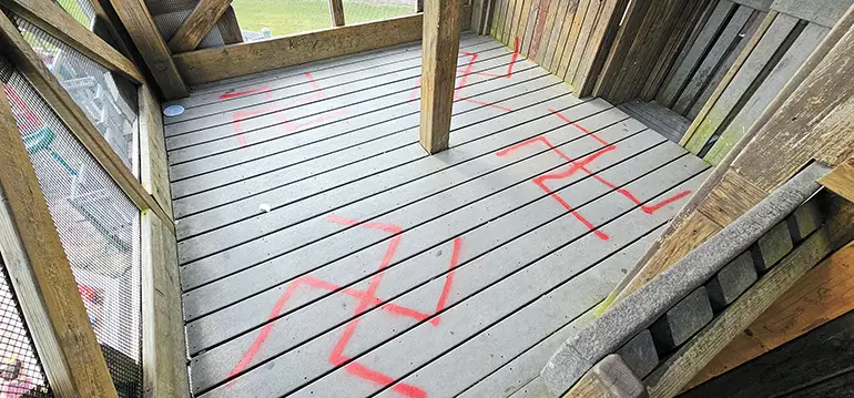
the gray composite deck board near x=416, y=249 distance from viewpoint (meters) = 1.60
the wooden wall slat near x=740, y=79 distance from viewpoint (meters) = 1.76
the weathered wood plank near x=300, y=50 distance from viewpoint (meters) = 2.39
the red spray painted swastika near x=582, y=166 distance from viewpoint (meters) = 1.94
the surface at x=220, y=133 distance from viewpoint (meters) = 2.00
the surface at x=209, y=210 distance from viewpoint (meters) = 1.68
